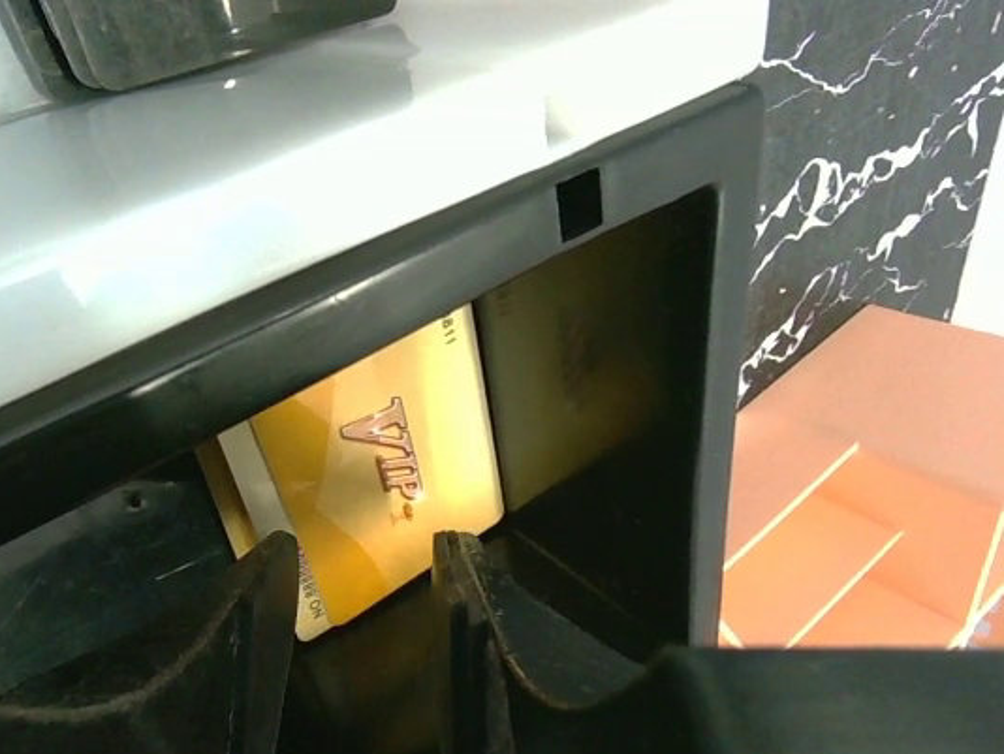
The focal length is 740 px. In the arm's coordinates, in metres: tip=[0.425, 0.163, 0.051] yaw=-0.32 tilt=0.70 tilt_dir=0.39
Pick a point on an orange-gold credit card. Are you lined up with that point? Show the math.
Orange-gold credit card: at (371, 461)
Going straight down, the gripper lands at: (326, 510)
Gap right in the image ≈ 0.011 m
Gap up in the image ≈ 0.009 m
Image right, in the arm's axes = (cos(yaw), sin(yaw)) = (cos(-0.32), sin(-0.32)) = (0.949, -0.315)
Image up, in the arm's axes = (-sin(yaw), cos(yaw)) = (0.315, 0.949)
Move = gap right * image right + gap up * image up = 0.011 * (0.949, -0.315) + 0.009 * (0.315, 0.949) = (0.013, 0.005) m
Target = tip + move = (0.425, 0.163) + (0.013, 0.005) = (0.438, 0.168) m
Distance to move = sqrt(0.013^2 + 0.005^2) = 0.014 m
Lined up (within 0.02 m)? 0.014 < 0.02, so yes
